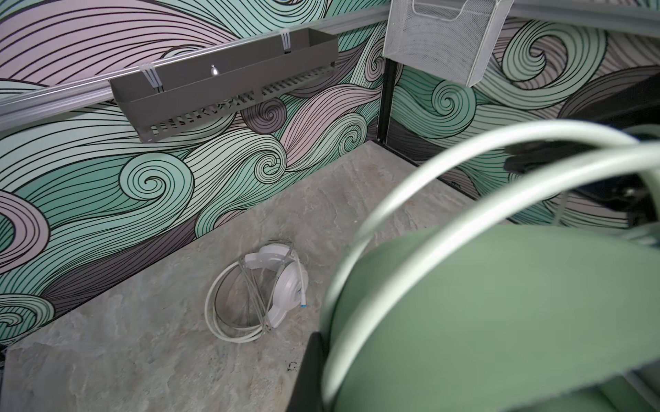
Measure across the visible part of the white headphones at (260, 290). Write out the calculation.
Real size ~ 24.5 cm
Opposite edges: (206, 322), (303, 266)
Apparent size = sqrt((303 - 206)**2 + (322 - 266)**2) = 112 px
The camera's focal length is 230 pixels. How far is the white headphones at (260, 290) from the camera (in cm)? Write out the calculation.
Depth = focal length * real size / apparent size = 230 * 24.5 / 112 = 50.3 cm
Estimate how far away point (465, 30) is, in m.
0.497
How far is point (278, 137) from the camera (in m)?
0.692
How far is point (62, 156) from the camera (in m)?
0.426
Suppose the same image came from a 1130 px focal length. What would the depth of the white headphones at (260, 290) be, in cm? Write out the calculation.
Depth = focal length * real size / apparent size = 1130 * 24.5 / 112 = 247.2 cm
